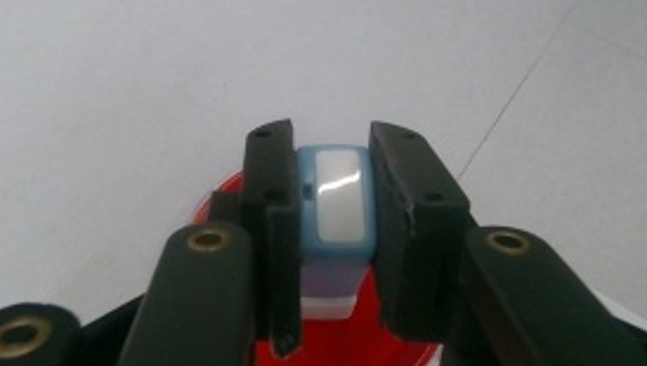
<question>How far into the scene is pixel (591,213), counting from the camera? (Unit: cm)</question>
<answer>about 17.0 centimeters</answer>
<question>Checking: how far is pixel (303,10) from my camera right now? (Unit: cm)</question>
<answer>about 20.2 centimeters</answer>
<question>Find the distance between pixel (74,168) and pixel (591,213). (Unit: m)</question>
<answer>about 0.169 meters</answer>
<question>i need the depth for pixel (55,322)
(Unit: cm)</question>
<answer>about 6.2 centimeters</answer>
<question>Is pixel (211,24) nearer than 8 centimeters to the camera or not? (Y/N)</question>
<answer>N</answer>
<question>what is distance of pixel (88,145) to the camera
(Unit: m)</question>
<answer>about 0.168 meters</answer>
